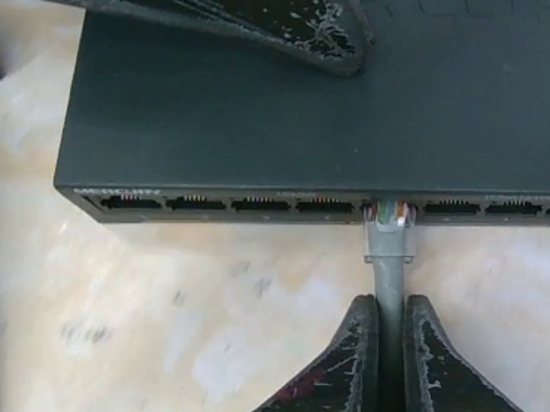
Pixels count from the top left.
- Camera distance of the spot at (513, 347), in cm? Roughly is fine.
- approximately 14 cm
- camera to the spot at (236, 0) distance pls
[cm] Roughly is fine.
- approximately 13 cm
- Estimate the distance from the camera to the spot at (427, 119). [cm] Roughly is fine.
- approximately 14 cm
